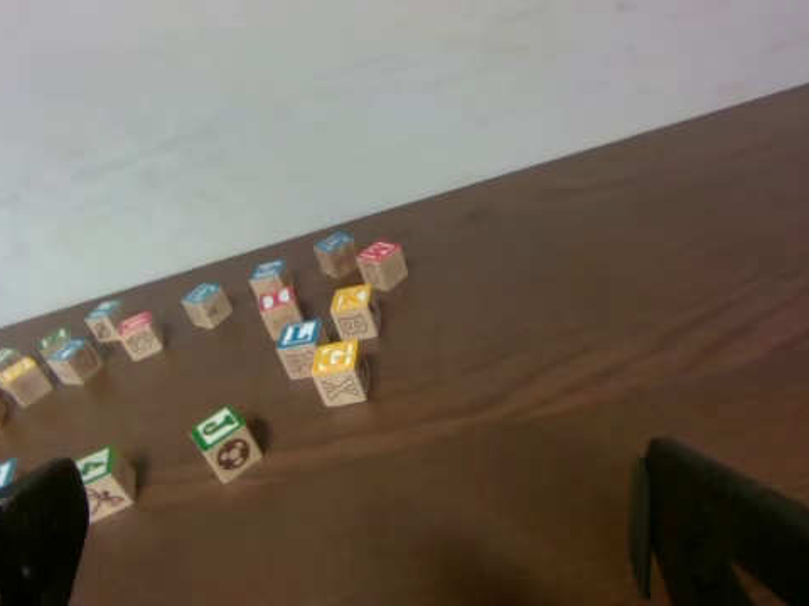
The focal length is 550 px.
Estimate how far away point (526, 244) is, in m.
0.459
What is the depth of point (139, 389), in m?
0.457
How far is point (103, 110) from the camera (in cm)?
55.1
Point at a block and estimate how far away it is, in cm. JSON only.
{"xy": [221, 435], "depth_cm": 33.0}
